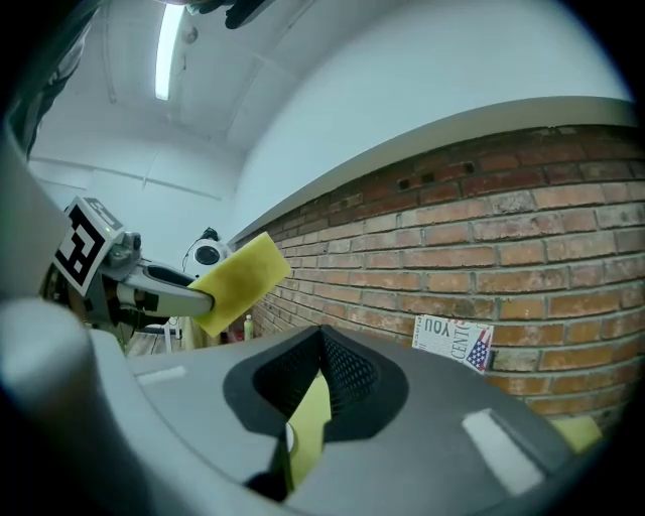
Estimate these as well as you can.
Input: Of the spot at (x=299, y=375) and the point near (x=240, y=281), which lies nearer to the camera?
Output: spot at (x=299, y=375)
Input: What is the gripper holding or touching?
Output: Something flat and pale yellow
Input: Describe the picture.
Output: A fisheye wrist view shows a gripper in front of a brick wall, with another robot arm or gripper bearing a black-and-white marker and a yellow item at the left, and a white ceiling above.
Input: From the spot at (x=453, y=339), how far is the point near (x=240, y=281), in mm? Just the number.
Output: 390
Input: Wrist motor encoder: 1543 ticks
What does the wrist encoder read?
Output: 1543 ticks
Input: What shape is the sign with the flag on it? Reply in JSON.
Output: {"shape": "rectangle"}
